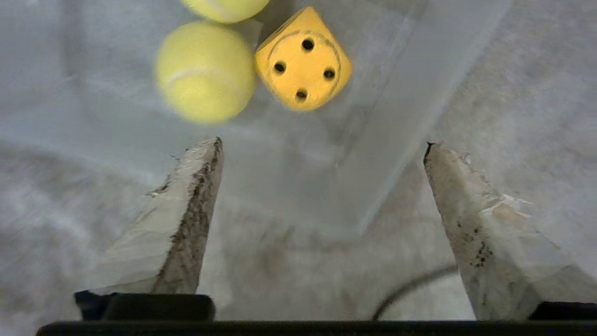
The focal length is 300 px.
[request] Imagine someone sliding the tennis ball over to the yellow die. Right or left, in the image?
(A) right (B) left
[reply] A
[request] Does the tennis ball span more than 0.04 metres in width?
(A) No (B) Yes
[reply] B
